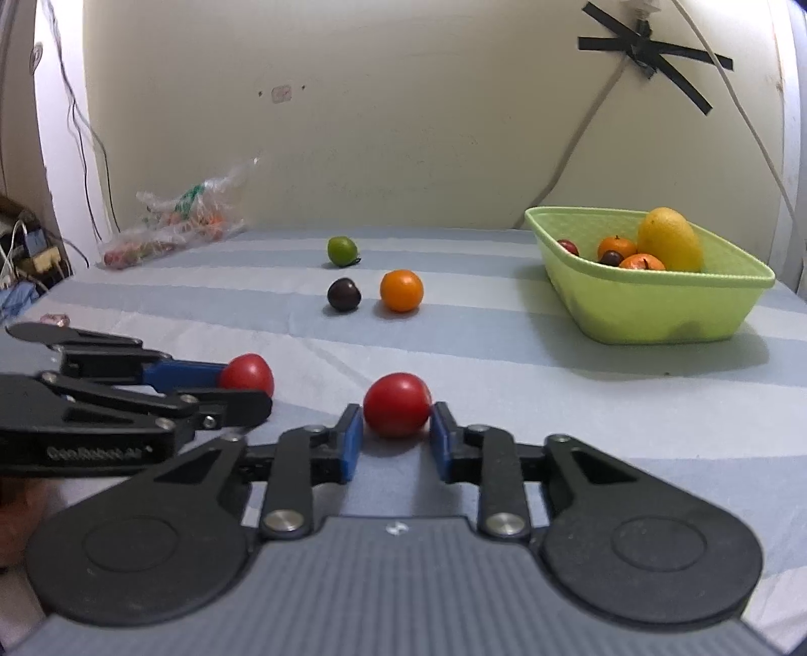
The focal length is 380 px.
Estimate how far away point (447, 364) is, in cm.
21.0
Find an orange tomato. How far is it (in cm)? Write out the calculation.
Position in the image: (402, 288)
Opposite edges: (380, 291), (423, 291)
Size in pixels = 423 - 380 = 43 px
True size ≈ 3.0 cm
Depth = focal length · true size / size in pixels = 380 · 3.0 / 43 = 26.5 cm
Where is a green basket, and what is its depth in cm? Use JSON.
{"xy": [618, 306], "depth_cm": 17.9}
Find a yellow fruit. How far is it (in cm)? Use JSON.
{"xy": [668, 235], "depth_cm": 22.6}
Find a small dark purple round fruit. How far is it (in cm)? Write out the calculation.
Position in the image: (343, 294)
Opposite edges: (335, 281), (352, 310)
Size in pixels = √((352 - 335)² + (310 - 281)²) = 34 px
True size ≈ 2.4 cm
Depth = focal length · true size / size in pixels = 380 · 2.4 / 34 = 26.8 cm
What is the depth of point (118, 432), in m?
0.094
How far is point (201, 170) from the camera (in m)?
0.557
